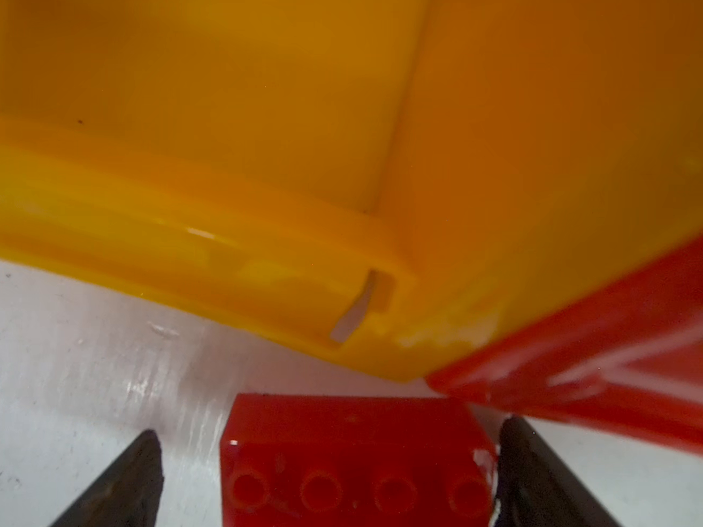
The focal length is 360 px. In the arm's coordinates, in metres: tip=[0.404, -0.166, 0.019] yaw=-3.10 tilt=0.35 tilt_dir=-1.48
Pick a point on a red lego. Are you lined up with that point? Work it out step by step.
Red lego: pixel (358, 481)
Going straight down, the gripper lands at: (295, 458)
Error right in the picture: about 0.015 m
Error up in the picture: about 0.001 m
Picture right, in the arm's axes = (cos(yaw), sin(yaw)) = (cos(-3.10), sin(-3.10)) = (-0.999, -0.042)
Picture up, in the arm's axes = (-sin(yaw), cos(yaw)) = (0.042, -0.999)
Move = error right * picture right + error up * picture up = 0.015 * (-0.999, -0.042) + 0.001 * (0.042, -0.999) = (-0.015, -0.002) m
New position = tip + move = (0.404, -0.166) + (-0.015, -0.002) = (0.389, -0.168) m
Distance to move = sqrt((-0.015)^2 + (-0.002)^2) = 0.015 m
Lined up (within 0.02 m)? 0.015 < 0.02, so yes
